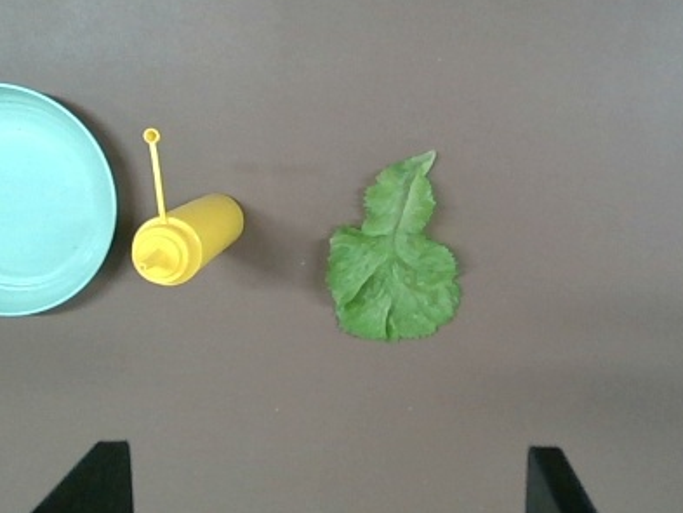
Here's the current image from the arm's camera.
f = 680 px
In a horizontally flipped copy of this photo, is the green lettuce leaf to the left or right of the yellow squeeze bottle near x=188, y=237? left
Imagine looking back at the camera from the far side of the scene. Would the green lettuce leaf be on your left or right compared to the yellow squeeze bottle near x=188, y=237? left
